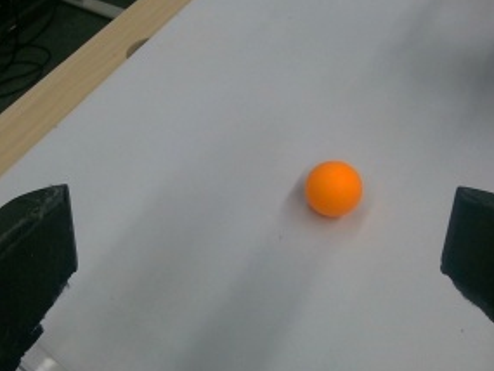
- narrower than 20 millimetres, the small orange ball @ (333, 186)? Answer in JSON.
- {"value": false}
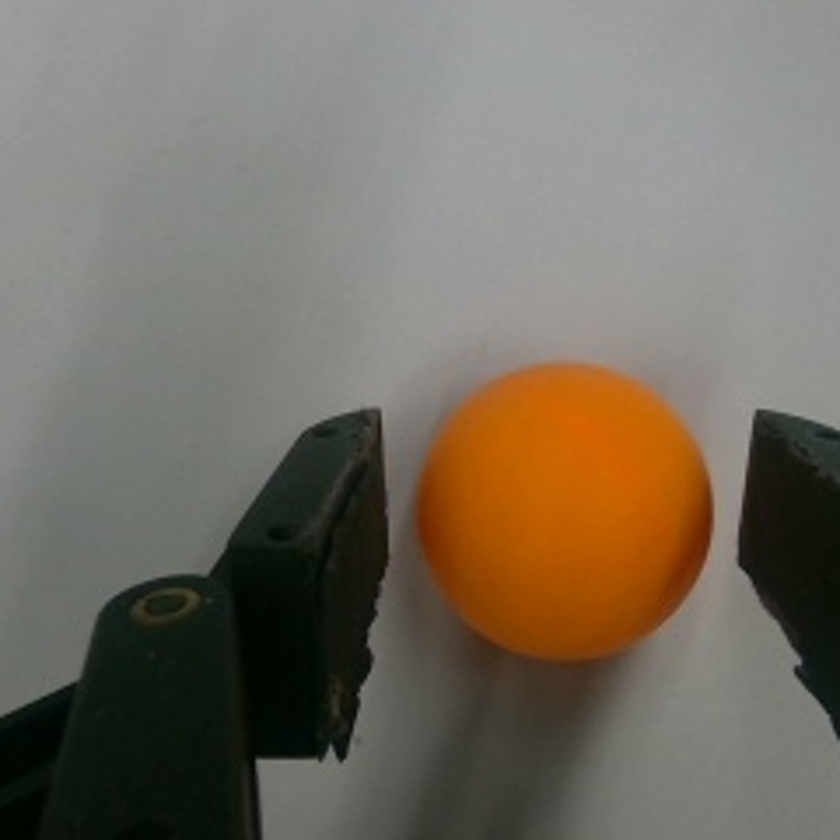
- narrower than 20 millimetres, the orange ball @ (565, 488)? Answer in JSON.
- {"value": false}
